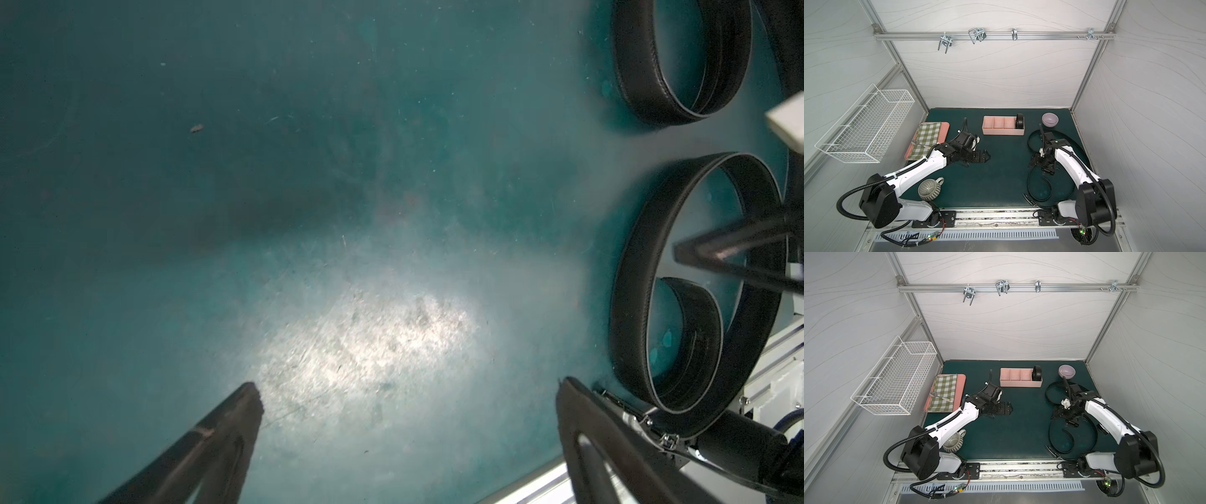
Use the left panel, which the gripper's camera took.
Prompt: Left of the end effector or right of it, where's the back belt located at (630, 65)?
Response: Right

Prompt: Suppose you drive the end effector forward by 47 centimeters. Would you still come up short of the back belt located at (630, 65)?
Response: No

